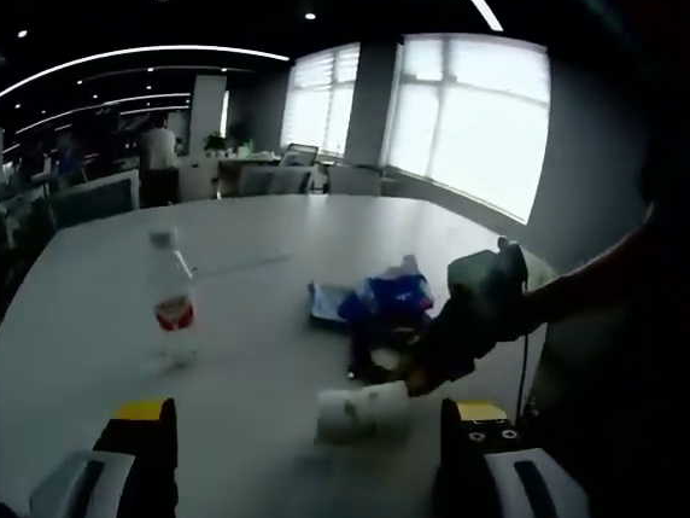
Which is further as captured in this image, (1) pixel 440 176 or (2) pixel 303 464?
(1) pixel 440 176

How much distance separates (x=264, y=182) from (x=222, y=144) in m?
2.849

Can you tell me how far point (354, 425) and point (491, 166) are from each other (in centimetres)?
240.5

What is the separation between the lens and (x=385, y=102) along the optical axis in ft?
8.440

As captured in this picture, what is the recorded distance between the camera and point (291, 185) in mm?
1233

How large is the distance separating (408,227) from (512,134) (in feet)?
5.732

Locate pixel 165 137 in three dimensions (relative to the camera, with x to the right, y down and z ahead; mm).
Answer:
(-1910, -1407, 2080)

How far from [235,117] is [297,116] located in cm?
163.4

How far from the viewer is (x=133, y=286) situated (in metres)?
0.398

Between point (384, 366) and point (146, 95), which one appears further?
point (146, 95)

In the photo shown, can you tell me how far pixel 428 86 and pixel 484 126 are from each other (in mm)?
777

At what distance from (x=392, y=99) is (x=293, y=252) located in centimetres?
272.6

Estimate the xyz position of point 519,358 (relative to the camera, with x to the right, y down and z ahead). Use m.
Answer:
(0.344, 0.179, 0.386)

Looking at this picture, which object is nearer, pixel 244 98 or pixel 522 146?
pixel 522 146

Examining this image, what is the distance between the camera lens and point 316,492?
0.176 metres

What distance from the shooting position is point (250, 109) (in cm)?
458.1

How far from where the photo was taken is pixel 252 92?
4480 millimetres

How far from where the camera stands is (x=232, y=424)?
0.227m

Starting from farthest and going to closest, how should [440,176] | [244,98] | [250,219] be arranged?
1. [244,98]
2. [440,176]
3. [250,219]

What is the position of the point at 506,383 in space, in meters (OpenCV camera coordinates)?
(0.277, 0.198, 0.331)

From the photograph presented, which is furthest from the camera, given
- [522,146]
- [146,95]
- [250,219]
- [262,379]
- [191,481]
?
[146,95]

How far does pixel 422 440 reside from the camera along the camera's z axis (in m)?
0.243

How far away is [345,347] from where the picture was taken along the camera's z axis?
0.369 metres
